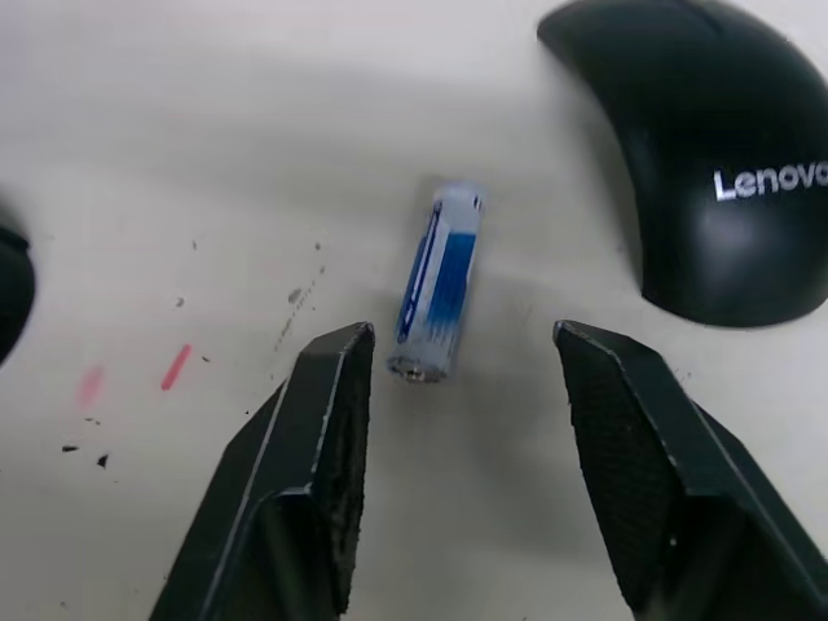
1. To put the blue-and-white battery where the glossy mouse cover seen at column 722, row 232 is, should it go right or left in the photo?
right
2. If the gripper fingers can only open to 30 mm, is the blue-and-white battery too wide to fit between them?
No
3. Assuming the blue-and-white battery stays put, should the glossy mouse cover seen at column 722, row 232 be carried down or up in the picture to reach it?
down
